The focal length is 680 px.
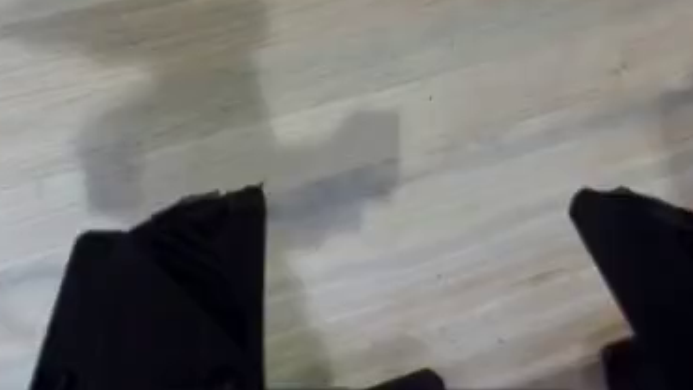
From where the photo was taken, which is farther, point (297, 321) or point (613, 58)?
point (613, 58)

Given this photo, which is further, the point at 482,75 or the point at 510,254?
the point at 510,254

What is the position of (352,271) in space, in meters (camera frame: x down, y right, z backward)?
(0.051, 0.003, -0.460)

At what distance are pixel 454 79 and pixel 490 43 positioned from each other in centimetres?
3.4

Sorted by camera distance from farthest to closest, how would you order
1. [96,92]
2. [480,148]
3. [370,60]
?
[480,148], [370,60], [96,92]

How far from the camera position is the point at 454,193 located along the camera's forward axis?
47.4 centimetres

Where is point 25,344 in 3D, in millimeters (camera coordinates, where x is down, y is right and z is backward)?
(91, -195, -400)

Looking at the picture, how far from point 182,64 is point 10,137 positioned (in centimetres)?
10.9

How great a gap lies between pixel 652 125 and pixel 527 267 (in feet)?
0.45

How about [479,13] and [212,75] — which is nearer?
[212,75]

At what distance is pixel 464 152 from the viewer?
47.0 centimetres

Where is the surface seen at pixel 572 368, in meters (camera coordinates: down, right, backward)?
(0.126, 0.163, -0.530)

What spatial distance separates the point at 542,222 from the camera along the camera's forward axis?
50.0 centimetres

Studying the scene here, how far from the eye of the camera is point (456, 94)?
0.46 metres

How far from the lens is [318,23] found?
422 mm

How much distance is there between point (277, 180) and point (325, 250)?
59 mm

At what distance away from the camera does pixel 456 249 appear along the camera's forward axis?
1.581 feet

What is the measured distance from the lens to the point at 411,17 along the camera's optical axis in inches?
17.37

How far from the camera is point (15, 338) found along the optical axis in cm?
39.8

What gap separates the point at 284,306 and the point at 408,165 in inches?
4.89

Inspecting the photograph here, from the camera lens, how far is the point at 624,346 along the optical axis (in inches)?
20.89

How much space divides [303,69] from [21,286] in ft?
0.71

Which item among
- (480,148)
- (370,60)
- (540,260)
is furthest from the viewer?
(540,260)
